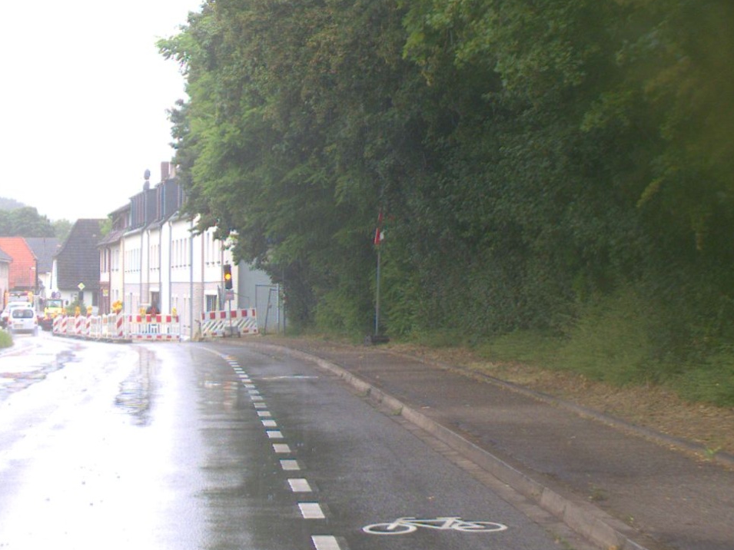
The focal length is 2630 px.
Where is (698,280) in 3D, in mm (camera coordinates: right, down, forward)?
(3310, 60, 26571)

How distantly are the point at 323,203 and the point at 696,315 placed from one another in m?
31.3

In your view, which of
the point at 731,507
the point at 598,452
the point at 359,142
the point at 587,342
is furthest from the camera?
the point at 359,142

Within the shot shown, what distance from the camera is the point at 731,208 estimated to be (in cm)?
2363

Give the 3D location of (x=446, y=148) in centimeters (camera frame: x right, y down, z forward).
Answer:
(120, -188, 3973)

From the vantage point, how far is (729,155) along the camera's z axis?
23.6m

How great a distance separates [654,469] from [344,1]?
61.4 ft

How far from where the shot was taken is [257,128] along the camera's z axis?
54535 mm

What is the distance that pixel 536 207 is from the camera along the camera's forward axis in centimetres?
3343

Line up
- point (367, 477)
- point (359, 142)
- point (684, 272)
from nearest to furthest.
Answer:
point (367, 477) < point (684, 272) < point (359, 142)

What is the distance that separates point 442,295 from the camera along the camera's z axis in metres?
50.6

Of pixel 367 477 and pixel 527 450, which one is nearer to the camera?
pixel 367 477

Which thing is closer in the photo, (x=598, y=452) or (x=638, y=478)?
(x=638, y=478)

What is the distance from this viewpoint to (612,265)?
1291 inches

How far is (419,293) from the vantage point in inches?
2229

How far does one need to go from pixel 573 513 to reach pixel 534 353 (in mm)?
20637

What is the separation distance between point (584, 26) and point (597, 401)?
453 centimetres

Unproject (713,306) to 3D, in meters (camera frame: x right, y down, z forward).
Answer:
(3.38, 0.31, 25.93)

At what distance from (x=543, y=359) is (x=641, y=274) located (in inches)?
161

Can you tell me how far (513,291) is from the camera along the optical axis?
39977 millimetres

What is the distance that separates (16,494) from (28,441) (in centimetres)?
547

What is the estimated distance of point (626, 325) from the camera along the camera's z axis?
31.5 metres

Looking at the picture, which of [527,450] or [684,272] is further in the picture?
[684,272]
